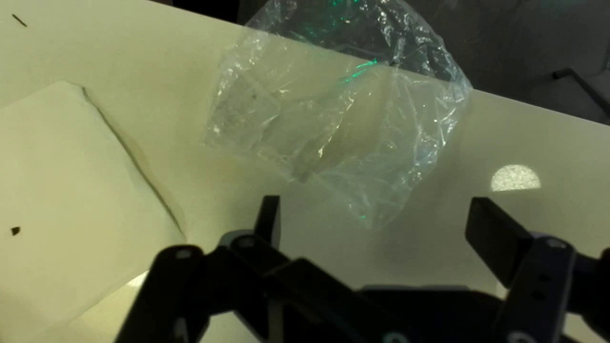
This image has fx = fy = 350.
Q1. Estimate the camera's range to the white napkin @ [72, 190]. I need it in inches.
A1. 8.2 in

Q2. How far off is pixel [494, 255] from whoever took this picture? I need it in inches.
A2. 5.4 in

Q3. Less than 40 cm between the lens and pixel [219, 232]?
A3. yes

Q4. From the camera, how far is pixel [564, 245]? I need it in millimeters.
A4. 114 mm

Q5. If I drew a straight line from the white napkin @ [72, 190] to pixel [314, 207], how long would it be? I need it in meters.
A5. 0.150 m

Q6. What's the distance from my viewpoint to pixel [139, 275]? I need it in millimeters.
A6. 213 mm

